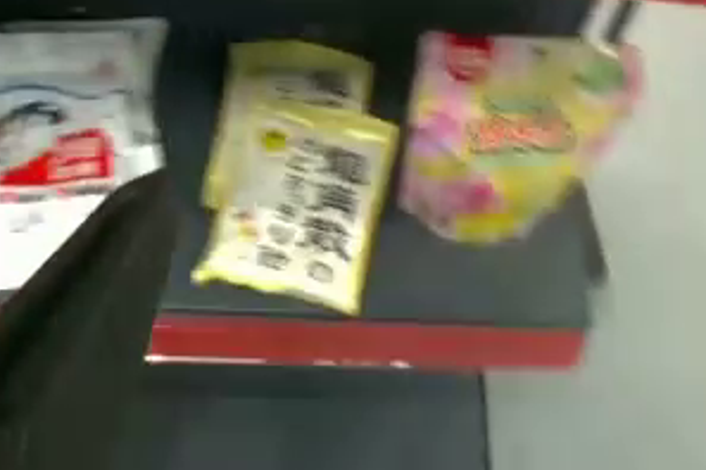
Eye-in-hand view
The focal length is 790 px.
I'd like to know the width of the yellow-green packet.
~15.4 centimetres.
